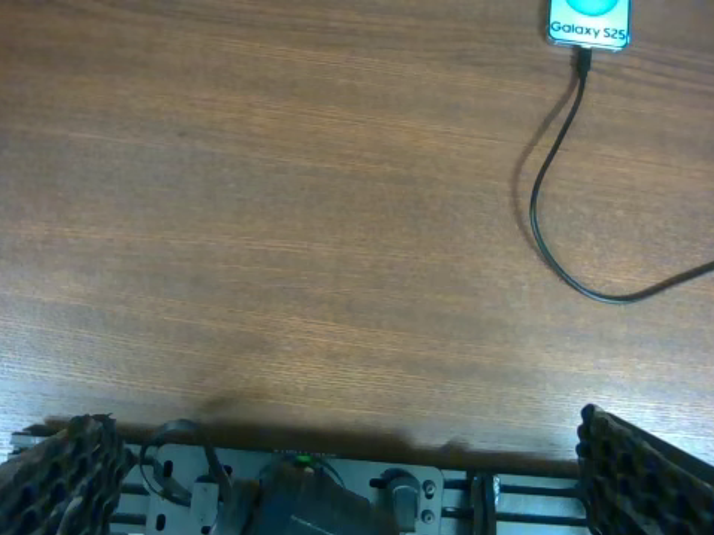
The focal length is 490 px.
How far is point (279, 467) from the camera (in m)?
0.225
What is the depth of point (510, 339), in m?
0.380
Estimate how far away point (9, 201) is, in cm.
36.0
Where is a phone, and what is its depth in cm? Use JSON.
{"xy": [588, 23], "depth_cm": 40.1}
